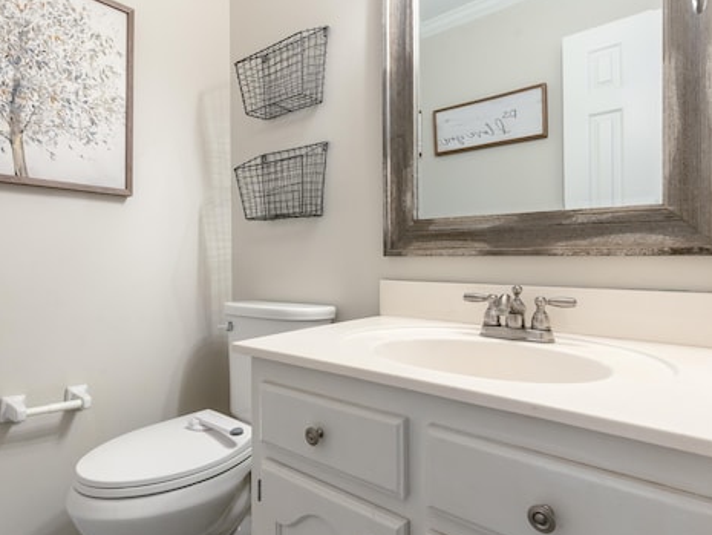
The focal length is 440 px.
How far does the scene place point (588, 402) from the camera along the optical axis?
0.55 meters

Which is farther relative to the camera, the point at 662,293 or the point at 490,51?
the point at 490,51

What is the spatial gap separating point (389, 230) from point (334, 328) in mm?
380

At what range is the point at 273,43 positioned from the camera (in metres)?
1.61

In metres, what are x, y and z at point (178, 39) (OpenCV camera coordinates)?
(-0.66, -0.84, 1.57)

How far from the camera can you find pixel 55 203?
49.0 inches

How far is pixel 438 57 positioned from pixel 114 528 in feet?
4.64

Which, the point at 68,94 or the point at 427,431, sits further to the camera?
the point at 68,94

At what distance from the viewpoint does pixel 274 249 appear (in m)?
1.60

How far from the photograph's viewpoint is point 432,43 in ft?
4.06

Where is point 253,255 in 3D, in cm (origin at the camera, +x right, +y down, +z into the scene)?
(-40, -5, 167)

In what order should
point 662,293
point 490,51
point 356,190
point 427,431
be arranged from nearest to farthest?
point 427,431 < point 662,293 < point 490,51 < point 356,190

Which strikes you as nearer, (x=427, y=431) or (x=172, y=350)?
(x=427, y=431)

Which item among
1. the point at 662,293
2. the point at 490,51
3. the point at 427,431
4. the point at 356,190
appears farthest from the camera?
the point at 356,190

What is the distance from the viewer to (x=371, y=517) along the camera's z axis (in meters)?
0.70

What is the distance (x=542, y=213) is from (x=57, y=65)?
1415 millimetres

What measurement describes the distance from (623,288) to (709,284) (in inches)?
5.3

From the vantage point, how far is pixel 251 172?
1.65 metres

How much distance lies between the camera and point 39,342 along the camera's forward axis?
1.21 meters

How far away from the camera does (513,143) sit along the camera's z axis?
1121mm

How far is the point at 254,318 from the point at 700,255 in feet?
3.62

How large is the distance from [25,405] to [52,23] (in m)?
1.12

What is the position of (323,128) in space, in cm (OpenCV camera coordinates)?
(-11, -46, 145)
